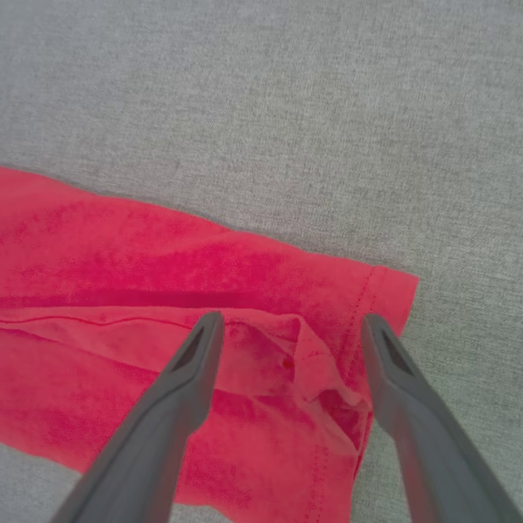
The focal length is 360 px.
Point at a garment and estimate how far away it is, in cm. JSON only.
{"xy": [27, 288], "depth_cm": 17.0}
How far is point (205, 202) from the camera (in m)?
0.168
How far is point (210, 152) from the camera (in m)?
0.171
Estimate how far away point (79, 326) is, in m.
0.157
